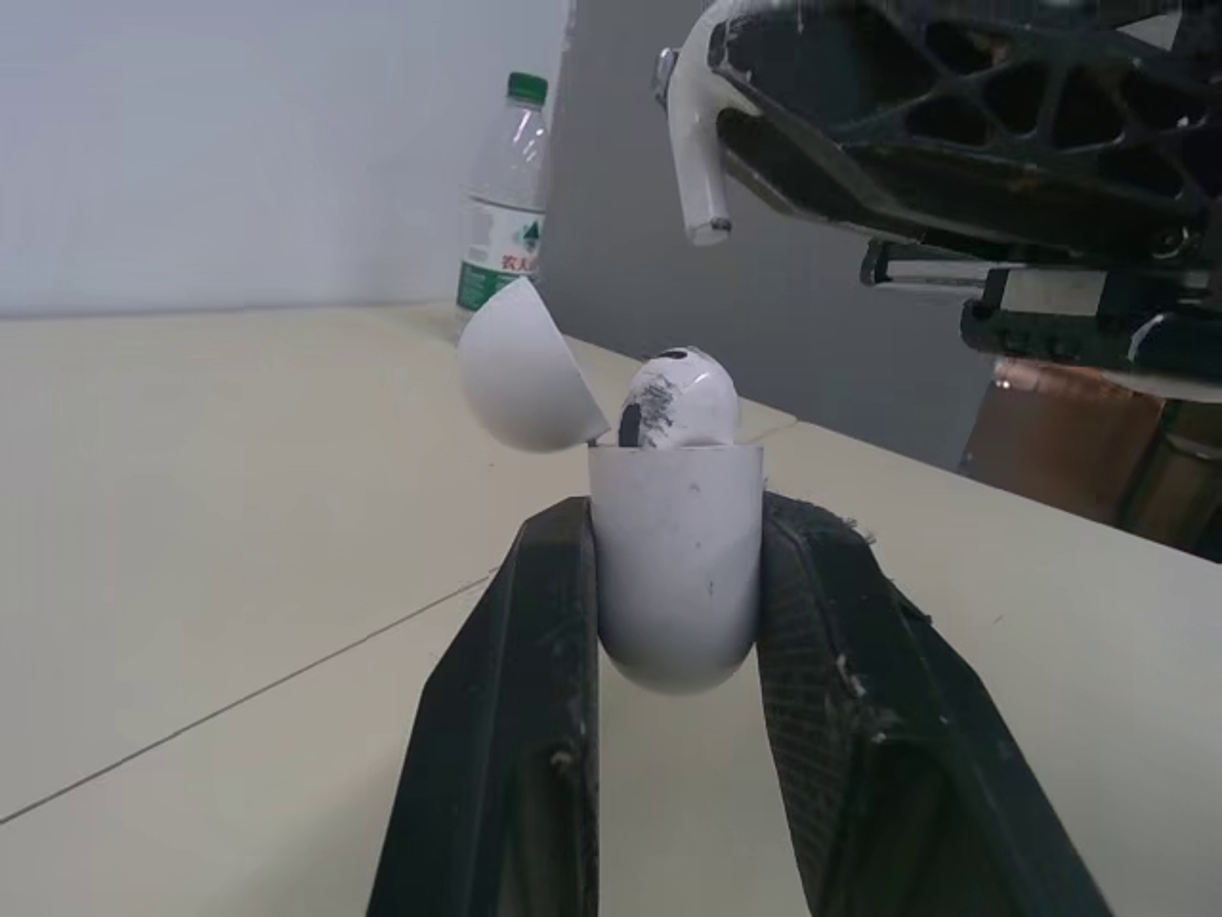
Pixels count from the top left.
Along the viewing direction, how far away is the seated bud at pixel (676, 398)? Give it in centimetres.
Approximately 8.2 cm.

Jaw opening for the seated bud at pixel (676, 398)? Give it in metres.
Maybe 0.012 m.

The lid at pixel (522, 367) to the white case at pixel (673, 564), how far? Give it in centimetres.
~3.0 cm

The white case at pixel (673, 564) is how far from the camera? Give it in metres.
About 0.079 m.

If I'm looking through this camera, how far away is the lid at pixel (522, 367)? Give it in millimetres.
Its depth is about 90 mm.

